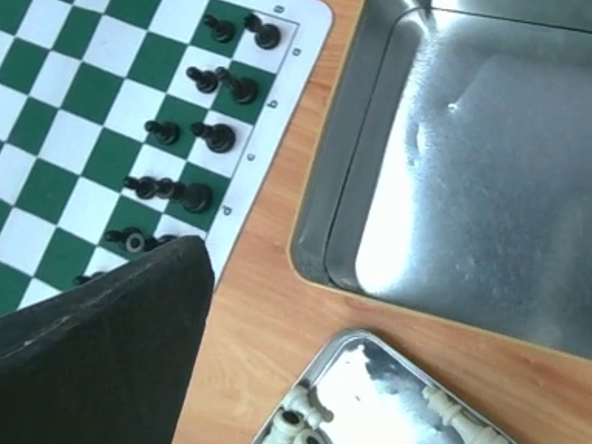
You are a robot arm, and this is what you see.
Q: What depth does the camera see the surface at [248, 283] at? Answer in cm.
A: 42.7
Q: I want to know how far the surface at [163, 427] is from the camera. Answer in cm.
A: 13.4
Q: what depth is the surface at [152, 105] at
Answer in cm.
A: 47.8
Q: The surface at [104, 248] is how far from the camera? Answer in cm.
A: 47.3
